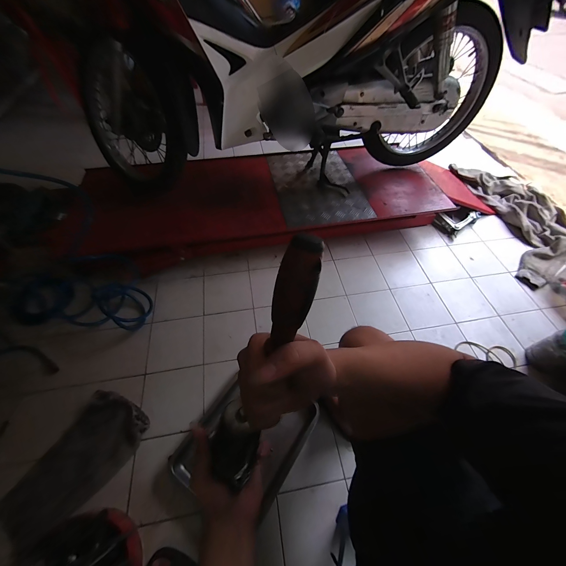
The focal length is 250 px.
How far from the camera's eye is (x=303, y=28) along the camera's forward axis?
0.785 m

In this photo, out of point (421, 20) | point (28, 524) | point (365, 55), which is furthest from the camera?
point (365, 55)

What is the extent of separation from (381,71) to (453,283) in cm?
86.6

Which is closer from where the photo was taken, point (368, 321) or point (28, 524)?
point (28, 524)

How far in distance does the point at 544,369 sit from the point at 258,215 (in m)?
1.253

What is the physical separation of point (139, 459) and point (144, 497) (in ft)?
0.300

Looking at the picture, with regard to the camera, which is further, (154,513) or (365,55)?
(365,55)

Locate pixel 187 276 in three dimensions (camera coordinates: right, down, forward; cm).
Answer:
(-41.4, -2.9, 109.4)

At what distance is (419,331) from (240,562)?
0.913 metres

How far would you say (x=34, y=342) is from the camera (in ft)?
3.000

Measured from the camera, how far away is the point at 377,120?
3.314 feet

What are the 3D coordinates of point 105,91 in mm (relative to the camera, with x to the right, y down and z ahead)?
(-718, -778, 1025)

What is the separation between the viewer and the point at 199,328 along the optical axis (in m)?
0.961

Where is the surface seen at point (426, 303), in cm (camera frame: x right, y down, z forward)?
(59.8, 8.5, 105.3)

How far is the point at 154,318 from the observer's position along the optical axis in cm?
98.7

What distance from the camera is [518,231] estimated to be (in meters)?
1.284

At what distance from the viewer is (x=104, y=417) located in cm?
74.2

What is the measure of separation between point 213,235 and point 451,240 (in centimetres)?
115.7

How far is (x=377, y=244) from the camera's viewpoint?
4.046 ft

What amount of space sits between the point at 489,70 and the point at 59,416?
1.967 m

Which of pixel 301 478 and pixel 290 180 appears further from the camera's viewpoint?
pixel 290 180

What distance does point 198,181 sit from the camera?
113.1 cm

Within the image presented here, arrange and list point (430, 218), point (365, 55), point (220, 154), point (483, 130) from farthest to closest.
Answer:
point (483, 130) → point (220, 154) → point (430, 218) → point (365, 55)
